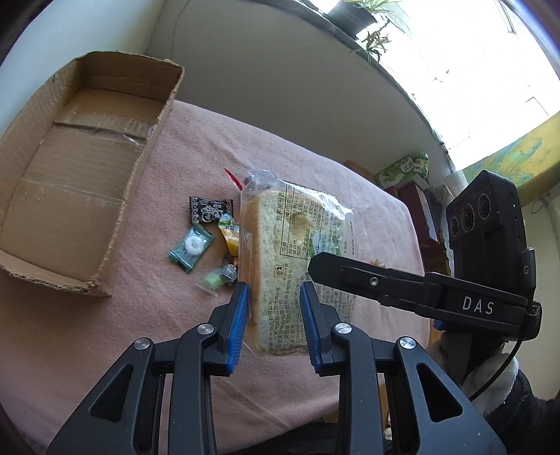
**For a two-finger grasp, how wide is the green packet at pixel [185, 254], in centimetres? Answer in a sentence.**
The true width of the green packet at pixel [185, 254] is 2.3 cm.

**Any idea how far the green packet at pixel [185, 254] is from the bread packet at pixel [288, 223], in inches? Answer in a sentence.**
Taking depth into account, the green packet at pixel [185, 254] and the bread packet at pixel [288, 223] are 4.3 in apart.

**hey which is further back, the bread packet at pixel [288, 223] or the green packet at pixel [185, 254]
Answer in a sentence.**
In terms of distance to the camera, between the bread packet at pixel [288, 223] and the green packet at pixel [185, 254] the larger belongs to the green packet.

